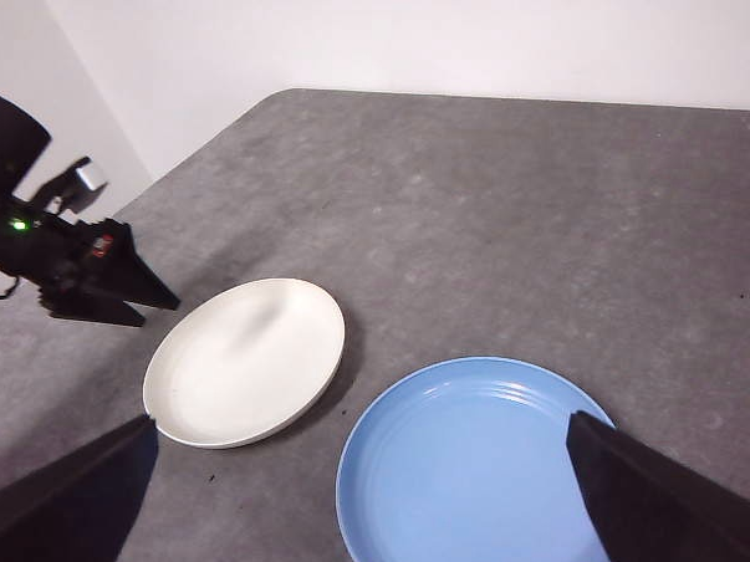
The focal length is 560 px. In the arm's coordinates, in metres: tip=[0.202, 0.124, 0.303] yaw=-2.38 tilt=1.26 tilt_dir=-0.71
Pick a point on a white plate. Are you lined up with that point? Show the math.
White plate: at (248, 361)
Where the gripper would land if it went straight down: below the image
Offset right in the image ~ -0.197 m
Offset up in the image ~ 0.311 m
Image right, in the arm's axes = (cos(yaw), sin(yaw)) = (cos(-2.38), sin(-2.38)) = (-0.724, -0.690)
Image up, in the arm's axes = (-sin(yaw), cos(yaw)) = (0.690, -0.724)
Move = offset right * image right + offset up * image up = -0.197 * (-0.724, -0.690) + 0.311 * (0.690, -0.724) = (0.357, -0.089) m
Target = tip + move = (0.202, 0.124) + (0.357, -0.089) = (0.559, 0.035) m
Length of the move = sqrt(0.357**2 + (-0.089)**2) = 0.368 m
Lined up (within 0.02 m)? 0.368 >= 0.02, so no
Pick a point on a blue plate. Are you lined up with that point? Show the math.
Blue plate: at (472, 478)
Where the gripper would land if it went straight down: below the image
Offset right in the image ~ 0.000 m
Offset up in the image ~ 0.153 m
Image right, in the arm's axes = (cos(yaw), sin(yaw)) = (cos(-2.38), sin(-2.38)) = (-0.724, -0.690)
Image up, in the arm's axes = (-sin(yaw), cos(yaw)) = (0.690, -0.724)
Move = offset right * image right + offset up * image up = 0.000 * (-0.724, -0.690) + 0.153 * (0.690, -0.724) = (0.106, -0.111) m
Target = tip + move = (0.202, 0.124) + (0.106, -0.111) = (0.308, 0.013) m
Length of the move = sqrt(0.106**2 + (-0.111)**2) = 0.153 m
Lined up (within 0.02 m)? 0.153 >= 0.02, so no
